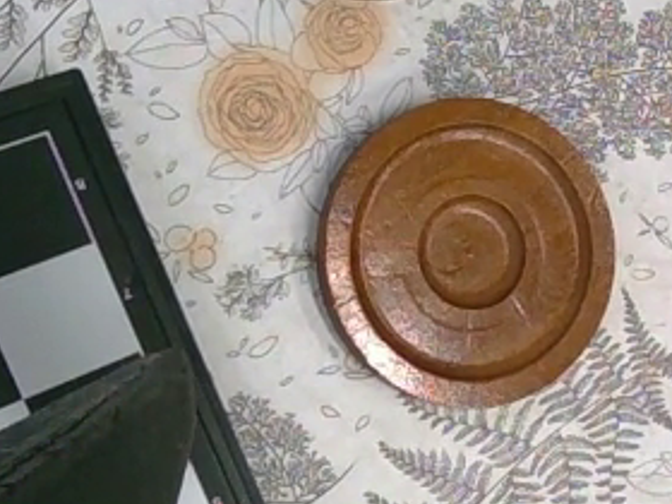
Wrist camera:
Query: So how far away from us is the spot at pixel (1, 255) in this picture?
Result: 31.9 centimetres
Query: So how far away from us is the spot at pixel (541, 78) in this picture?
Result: 38.2 centimetres
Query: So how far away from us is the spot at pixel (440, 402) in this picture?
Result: 35.7 centimetres
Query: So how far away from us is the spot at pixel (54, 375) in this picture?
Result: 32.1 centimetres
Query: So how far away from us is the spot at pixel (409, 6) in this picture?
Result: 37.2 centimetres
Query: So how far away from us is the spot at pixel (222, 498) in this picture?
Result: 33.0 centimetres
